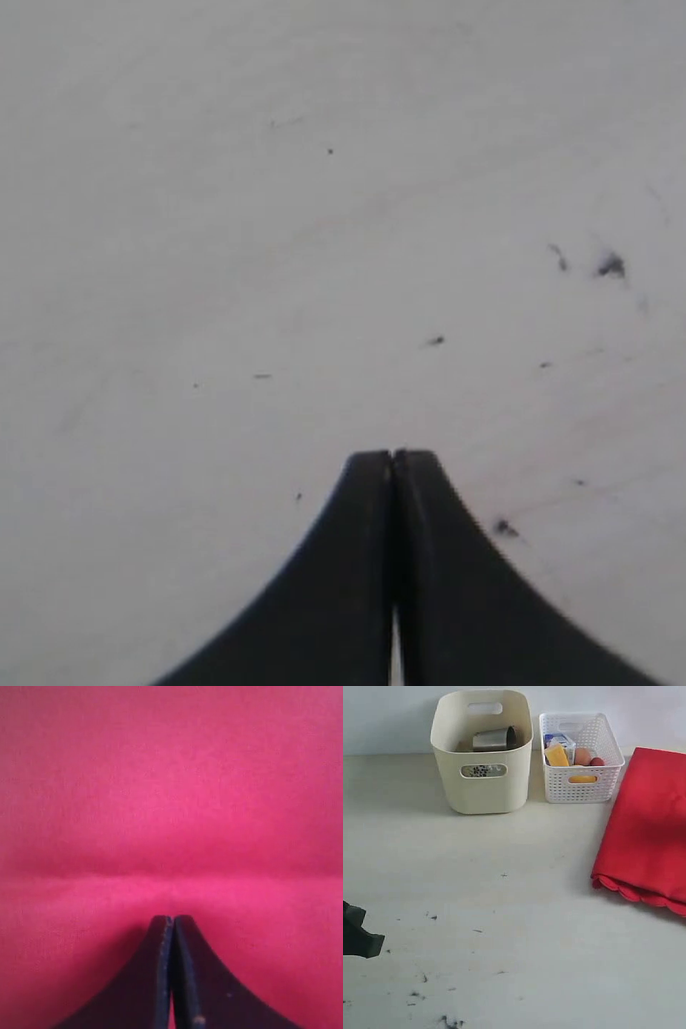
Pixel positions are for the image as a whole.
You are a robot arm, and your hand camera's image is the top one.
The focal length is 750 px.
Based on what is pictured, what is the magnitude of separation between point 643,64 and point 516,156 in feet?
0.154

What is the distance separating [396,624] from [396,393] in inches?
3.75

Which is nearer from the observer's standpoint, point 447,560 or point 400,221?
point 447,560

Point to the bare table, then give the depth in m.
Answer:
(204, 204), 0.215 m

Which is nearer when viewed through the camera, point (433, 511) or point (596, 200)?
point (433, 511)

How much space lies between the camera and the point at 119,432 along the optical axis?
0.662ft

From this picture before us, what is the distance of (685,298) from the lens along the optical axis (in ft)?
0.641

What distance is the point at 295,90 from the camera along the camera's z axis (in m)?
0.221

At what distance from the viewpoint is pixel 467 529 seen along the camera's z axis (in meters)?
0.092

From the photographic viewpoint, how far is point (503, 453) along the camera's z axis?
19.1 cm

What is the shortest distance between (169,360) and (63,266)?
4.2cm

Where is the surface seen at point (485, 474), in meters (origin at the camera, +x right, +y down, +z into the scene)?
(0.036, 0.033, 0.190)

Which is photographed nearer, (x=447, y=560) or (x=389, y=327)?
(x=447, y=560)

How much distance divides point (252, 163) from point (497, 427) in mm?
101

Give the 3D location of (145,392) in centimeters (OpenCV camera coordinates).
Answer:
(-5.2, 1.3, 20.4)

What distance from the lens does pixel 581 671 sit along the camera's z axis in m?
0.064

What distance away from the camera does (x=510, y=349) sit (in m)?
0.197

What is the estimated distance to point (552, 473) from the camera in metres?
0.188
